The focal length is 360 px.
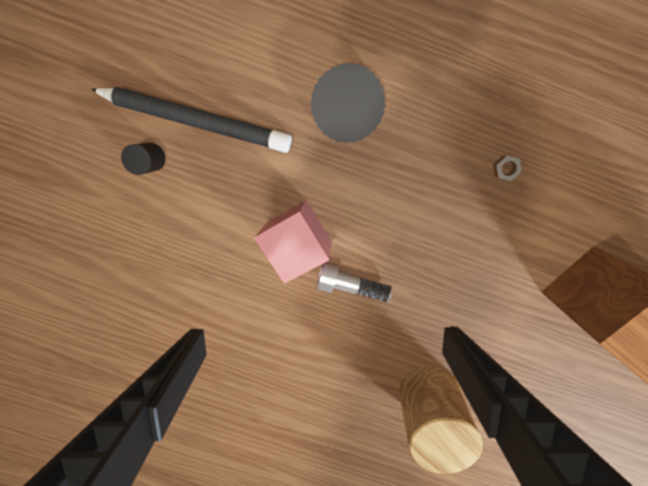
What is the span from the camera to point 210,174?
22.6 centimetres

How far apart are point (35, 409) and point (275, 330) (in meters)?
0.219

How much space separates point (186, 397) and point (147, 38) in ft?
0.816

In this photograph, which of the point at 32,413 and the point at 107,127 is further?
the point at 32,413

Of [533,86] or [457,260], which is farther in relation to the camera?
[457,260]

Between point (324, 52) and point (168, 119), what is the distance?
0.319 feet

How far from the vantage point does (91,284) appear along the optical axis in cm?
25.6

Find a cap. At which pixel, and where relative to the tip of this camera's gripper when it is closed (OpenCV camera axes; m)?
(347, 102), offset (0.013, -0.112, 0.056)

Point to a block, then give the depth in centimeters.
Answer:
[295, 242], 20.0 centimeters

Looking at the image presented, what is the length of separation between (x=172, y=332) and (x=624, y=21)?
33.0cm

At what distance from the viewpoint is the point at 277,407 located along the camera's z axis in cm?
28.0

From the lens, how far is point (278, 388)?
274 mm

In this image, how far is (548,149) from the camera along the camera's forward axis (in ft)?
0.682

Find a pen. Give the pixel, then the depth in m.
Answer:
(196, 117), 0.205 m

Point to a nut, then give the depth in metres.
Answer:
[513, 170], 0.209 metres

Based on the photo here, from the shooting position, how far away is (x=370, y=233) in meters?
0.231

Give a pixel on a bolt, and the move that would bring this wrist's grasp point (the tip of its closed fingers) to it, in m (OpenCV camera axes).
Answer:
(350, 284), offset (0.017, -0.012, 0.089)

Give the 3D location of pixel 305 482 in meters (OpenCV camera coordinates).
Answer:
(-0.016, 0.201, 0.303)

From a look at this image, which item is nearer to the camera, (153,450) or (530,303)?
(530,303)

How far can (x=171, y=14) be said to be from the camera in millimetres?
199

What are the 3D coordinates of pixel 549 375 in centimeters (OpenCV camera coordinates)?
(15.9, 9.3, 25.5)

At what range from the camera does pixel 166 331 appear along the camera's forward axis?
26.4cm

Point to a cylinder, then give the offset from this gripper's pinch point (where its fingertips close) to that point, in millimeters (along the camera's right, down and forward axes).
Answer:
(438, 421), offset (68, 68, 75)
